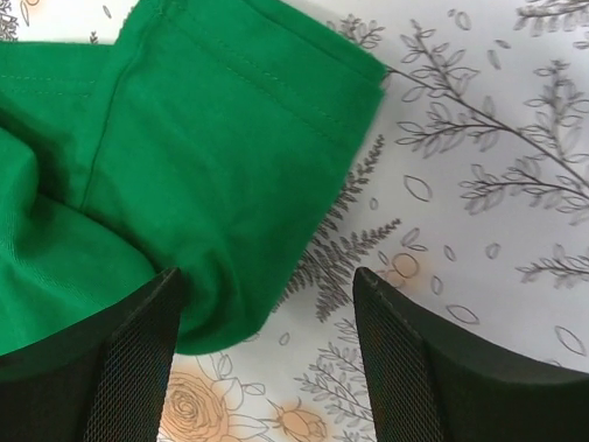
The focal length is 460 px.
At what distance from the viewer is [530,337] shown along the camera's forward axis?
15.0cm

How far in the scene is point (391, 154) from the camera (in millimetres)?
149

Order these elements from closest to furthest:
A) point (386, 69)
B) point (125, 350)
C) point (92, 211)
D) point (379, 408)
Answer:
1. point (125, 350)
2. point (379, 408)
3. point (386, 69)
4. point (92, 211)

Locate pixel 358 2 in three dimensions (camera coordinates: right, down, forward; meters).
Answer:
(0.020, -0.067, 0.140)

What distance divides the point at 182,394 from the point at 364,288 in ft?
0.392

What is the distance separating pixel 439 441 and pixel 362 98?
102 millimetres

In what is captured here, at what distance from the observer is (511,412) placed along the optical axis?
0.171 ft

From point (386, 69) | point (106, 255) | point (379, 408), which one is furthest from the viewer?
point (106, 255)

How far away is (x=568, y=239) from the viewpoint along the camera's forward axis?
0.455 feet

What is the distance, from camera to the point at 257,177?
15.3 centimetres

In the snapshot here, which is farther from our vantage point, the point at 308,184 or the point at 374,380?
the point at 308,184

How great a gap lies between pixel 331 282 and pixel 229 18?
0.098 m

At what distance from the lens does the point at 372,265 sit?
0.161 meters

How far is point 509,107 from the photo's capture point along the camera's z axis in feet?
0.442

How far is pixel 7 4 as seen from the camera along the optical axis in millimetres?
184

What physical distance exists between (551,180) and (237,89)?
0.329 ft

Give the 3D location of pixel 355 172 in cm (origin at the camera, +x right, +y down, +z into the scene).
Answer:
(2.0, -1.6, 15.4)

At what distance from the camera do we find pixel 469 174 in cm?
14.3

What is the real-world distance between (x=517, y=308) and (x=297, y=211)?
0.076 m

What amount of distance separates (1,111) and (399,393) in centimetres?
19.0

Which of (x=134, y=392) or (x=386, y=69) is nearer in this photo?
(x=134, y=392)

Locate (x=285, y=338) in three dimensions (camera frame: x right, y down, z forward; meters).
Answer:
(-0.004, 0.046, 0.181)
